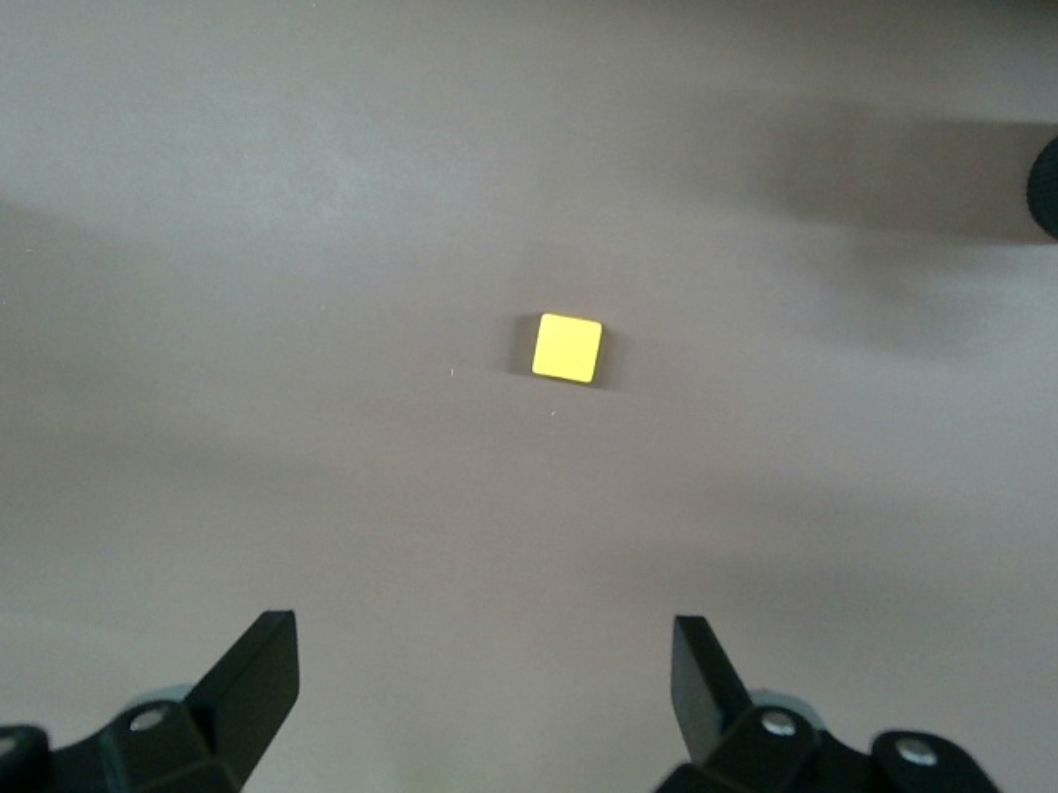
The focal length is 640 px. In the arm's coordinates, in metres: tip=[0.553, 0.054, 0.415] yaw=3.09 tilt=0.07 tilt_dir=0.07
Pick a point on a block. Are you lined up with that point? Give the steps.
Block: at (567, 349)
Spot straight below the gripper: (547, 407)
Offset right in the image ≈ 0.019 m
Offset up in the image ≈ 0.055 m
Image right, in the arm's axes = (cos(yaw), sin(yaw)) = (cos(3.09), sin(3.09)) = (-0.999, 0.052)
Image up, in the arm's axes = (-sin(yaw), cos(yaw)) = (-0.052, -0.999)
Move = offset right * image right + offset up * image up = 0.019 * (-0.999, 0.052) + 0.055 * (-0.052, -0.999) = (-0.022, -0.054) m
Target = tip + move = (0.553, 0.054) + (-0.022, -0.054) = (0.531, 0.000) m
Distance to move = sqrt((-0.022)^2 + (-0.054)^2) = 0.058 m
Lined up (within 0.02 m)? 0.058 >= 0.02, so no
